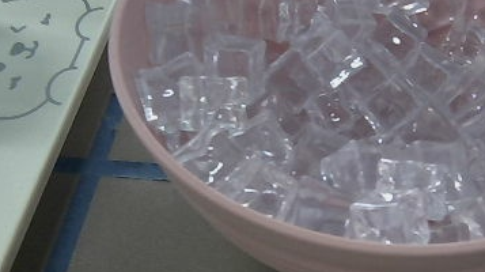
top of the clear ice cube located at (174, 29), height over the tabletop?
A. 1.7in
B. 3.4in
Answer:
B
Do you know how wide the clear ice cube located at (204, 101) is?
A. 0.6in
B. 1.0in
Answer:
B
